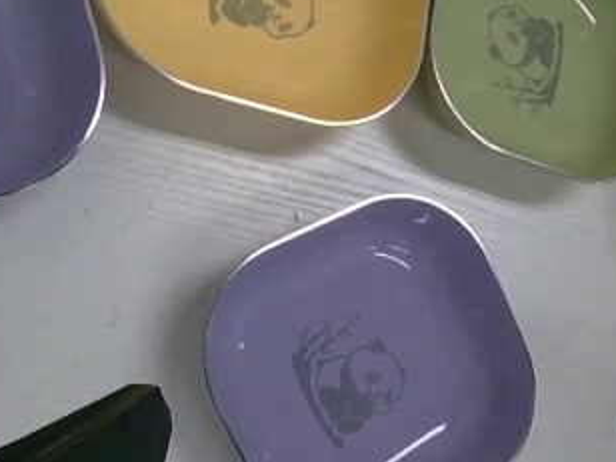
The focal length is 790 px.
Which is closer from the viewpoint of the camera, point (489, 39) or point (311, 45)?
point (311, 45)

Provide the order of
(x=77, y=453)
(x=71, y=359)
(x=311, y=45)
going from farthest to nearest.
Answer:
(x=311, y=45) → (x=71, y=359) → (x=77, y=453)

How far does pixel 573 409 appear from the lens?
1.311 ft

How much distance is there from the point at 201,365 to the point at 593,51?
27.5cm

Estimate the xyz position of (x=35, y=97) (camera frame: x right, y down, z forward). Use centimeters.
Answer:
(-10.3, -5.0, 32.4)

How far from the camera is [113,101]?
0.34m

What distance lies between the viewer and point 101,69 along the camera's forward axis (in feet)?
1.00

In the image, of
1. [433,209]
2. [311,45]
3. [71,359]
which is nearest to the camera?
[71,359]

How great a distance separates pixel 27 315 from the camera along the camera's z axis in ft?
1.04

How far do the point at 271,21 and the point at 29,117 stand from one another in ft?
0.37

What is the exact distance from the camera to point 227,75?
0.35 m

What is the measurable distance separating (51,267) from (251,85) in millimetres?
113

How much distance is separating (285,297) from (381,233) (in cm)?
5.2

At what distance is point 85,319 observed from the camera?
323 millimetres

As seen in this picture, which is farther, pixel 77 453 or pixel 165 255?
pixel 165 255

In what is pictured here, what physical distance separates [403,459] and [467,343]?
0.208 feet

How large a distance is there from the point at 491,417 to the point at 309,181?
0.460ft

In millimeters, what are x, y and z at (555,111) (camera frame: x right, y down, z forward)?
(134, -65, 418)

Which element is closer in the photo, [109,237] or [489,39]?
[109,237]

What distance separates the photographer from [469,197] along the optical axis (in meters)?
0.39

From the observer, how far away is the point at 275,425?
340 millimetres

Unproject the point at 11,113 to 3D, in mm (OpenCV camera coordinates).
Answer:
(-111, -44, 323)

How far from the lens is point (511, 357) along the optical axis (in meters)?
0.36
